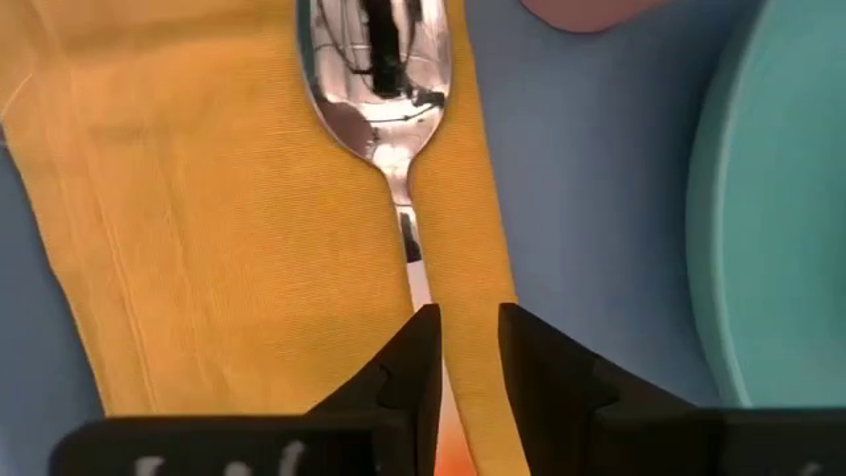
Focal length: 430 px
Where does the spoon at pixel (398, 86) sit laterally compared with the fingertips, in cm? Leave out the unit. Positive means right.
-1.8

State the up/down offset of the spoon at pixel (398, 86) from the gripper's pointing line in the gripper's frame. [cm] Leave out the unit. Use signs: + is down.
-5.5

Give the straight-line distance between the ribbed yellow-orange cloth napkin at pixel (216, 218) and the tool tip. [cm] Leave out the unit.
7.8

If the end effector travels 8 centimetres straight along where it's pointed, does it stop short of the spoon at pixel (398, 86)?
nope

